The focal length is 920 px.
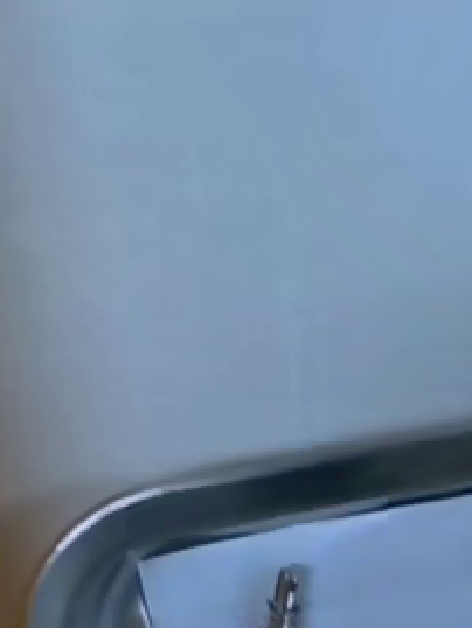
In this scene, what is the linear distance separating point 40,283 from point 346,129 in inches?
3.09

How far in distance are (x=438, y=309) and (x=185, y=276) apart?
2.38 inches

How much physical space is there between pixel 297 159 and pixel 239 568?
0.324 feet

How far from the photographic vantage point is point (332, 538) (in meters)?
0.222

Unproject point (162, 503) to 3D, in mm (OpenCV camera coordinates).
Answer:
(-16, 40, 192)

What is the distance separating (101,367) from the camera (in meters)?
0.218

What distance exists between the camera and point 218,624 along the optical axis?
22.3 cm

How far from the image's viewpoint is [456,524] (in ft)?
0.732

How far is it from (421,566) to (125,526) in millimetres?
79

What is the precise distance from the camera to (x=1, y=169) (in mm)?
214

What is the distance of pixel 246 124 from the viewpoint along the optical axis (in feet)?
0.708

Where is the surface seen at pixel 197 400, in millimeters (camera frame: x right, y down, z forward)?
(-9, 21, 220)

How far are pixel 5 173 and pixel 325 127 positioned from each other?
0.073 m

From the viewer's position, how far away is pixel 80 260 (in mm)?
216

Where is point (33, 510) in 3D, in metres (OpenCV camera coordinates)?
(-0.049, 0.048, 0.220)

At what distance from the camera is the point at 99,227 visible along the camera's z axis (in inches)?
8.50

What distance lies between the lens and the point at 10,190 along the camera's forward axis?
0.215 m

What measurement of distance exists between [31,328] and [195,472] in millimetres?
52
